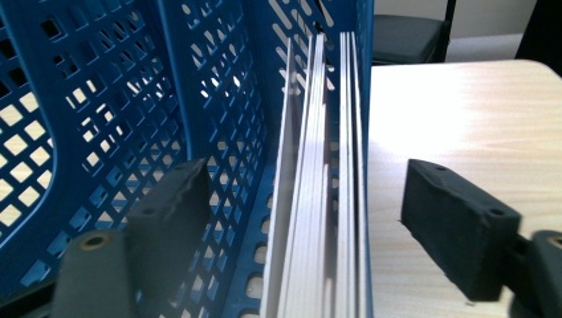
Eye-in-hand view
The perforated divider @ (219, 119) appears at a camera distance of 7.0 in.
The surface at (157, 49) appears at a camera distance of 9.5 in.
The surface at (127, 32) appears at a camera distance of 8.3 in.
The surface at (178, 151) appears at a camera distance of 11.0 in.
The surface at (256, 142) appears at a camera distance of 9.9 in.
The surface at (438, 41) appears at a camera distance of 41.0 in.
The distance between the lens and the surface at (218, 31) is 6.9 in.
